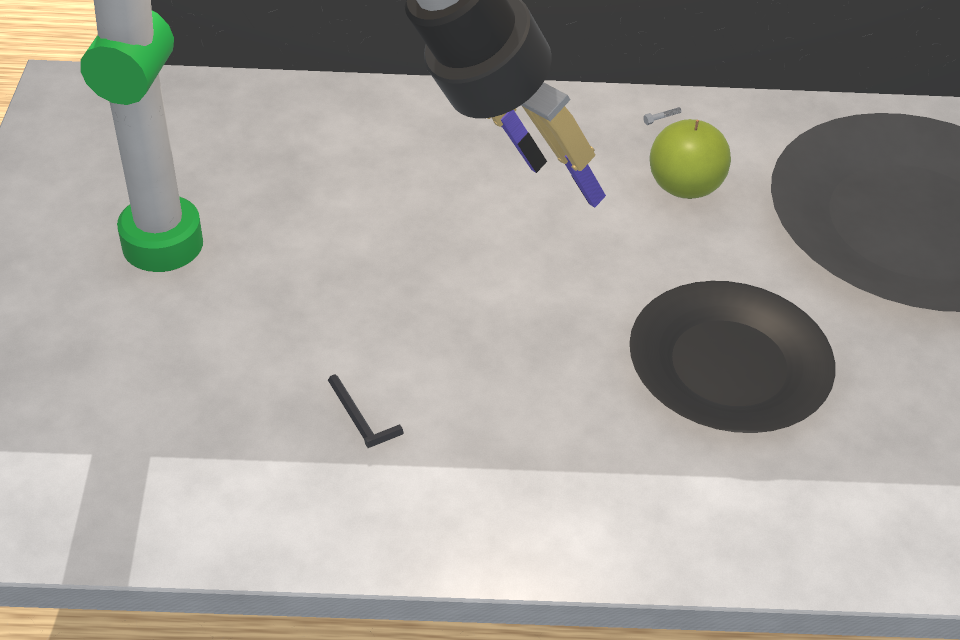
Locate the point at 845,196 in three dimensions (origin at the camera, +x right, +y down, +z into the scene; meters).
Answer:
(0.333, -0.113, 1.221)

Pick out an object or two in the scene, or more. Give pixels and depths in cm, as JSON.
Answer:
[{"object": "hex key", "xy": [359, 419], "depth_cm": 101.4}, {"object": "plate", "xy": [732, 356], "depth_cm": 107.8}]

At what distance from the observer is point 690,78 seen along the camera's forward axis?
5.596 feet

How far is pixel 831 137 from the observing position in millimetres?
1259

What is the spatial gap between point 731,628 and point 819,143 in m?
0.51

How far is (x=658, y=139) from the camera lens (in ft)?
3.91

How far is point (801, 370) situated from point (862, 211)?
218mm

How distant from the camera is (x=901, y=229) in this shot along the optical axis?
1192 mm

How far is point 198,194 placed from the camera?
1.20 m

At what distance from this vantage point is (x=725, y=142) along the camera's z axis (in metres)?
1.19

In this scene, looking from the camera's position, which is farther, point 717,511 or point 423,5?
point 717,511

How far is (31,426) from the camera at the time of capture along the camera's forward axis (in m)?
1.01

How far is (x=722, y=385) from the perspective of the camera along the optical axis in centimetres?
105.7

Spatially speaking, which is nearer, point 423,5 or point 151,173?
point 423,5

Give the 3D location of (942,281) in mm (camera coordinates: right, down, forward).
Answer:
(396, -33, 1146)

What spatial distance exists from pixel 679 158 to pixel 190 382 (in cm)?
46.0

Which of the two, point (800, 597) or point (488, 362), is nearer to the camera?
point (800, 597)

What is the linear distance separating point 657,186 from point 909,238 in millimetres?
227
